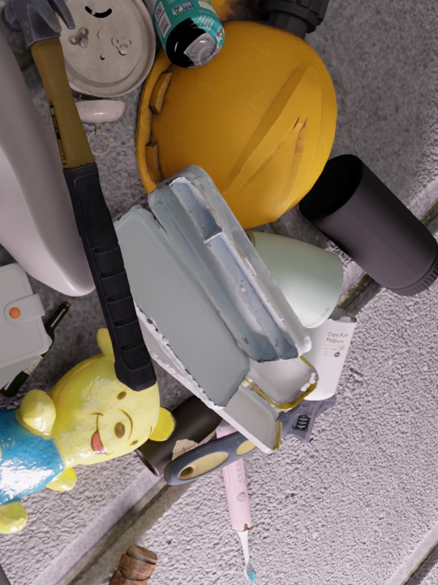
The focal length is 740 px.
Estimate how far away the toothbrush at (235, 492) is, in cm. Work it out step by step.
Edge pixels: (225, 421), (252, 583)
True size parallel to the image plane ~ 19.4 cm
Size in the image = sqrt((252 - 225)**2 + (583 - 421)**2) = 164 px
Distance = focal length * true size / size in the image = 740 * 19.4 / 164 = 87.5 cm
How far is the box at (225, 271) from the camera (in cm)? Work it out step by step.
Edge pixels: (170, 177), (287, 360)
True size parallel to the image plane ~ 20.0 cm
Size in the image = sqrt((287 - 170)**2 + (360 - 177)**2) = 217 px
Distance = focal length * true size / size in the image = 740 * 20.0 / 217 = 68.2 cm
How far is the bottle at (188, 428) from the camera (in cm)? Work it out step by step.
Edge pixels: (141, 462), (208, 407)
True size parallel to the image plane ~ 9.5 cm
Size in the image = sqrt((208 - 141)**2 + (462 - 407)**2) = 87 px
Distance = focal length * true size / size in the image = 740 * 9.5 / 87 = 80.8 cm
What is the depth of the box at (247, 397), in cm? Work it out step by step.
Edge pixels: (136, 309), (280, 427)
True size parallel to the image plane ~ 19.6 cm
Size in the image = sqrt((280 - 136)**2 + (427 - 309)**2) = 186 px
Distance = focal length * true size / size in the image = 740 * 19.6 / 186 = 78.0 cm
